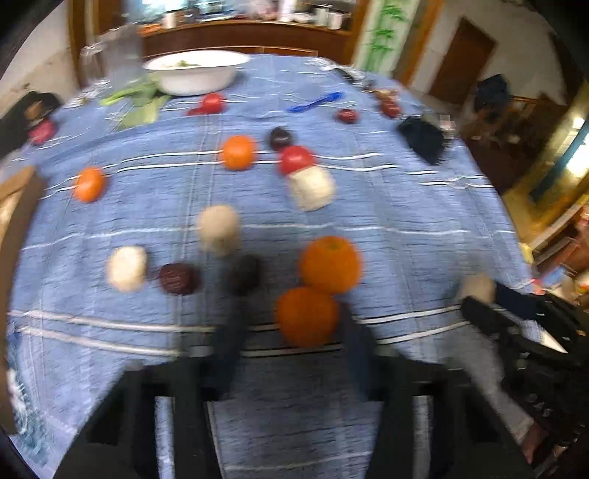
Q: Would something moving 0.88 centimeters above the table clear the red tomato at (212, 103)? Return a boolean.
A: False
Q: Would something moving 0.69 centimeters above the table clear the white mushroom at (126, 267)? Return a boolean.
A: False
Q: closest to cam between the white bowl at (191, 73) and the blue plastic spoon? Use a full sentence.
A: Between the white bowl at (191, 73) and the blue plastic spoon, the one closer to the camera is the white bowl.
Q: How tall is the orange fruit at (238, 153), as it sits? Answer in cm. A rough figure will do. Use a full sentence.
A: The orange fruit at (238, 153) rises 2 centimeters from the table.
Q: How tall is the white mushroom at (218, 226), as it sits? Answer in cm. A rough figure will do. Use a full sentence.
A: The white mushroom at (218, 226) rises 2 centimeters from the table.
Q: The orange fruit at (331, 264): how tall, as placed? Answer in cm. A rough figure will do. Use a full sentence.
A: As it sits, the orange fruit at (331, 264) is 3 centimeters tall.
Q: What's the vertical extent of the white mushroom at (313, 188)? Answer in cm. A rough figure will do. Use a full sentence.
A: In this pose, the height of the white mushroom at (313, 188) is 3 centimeters.
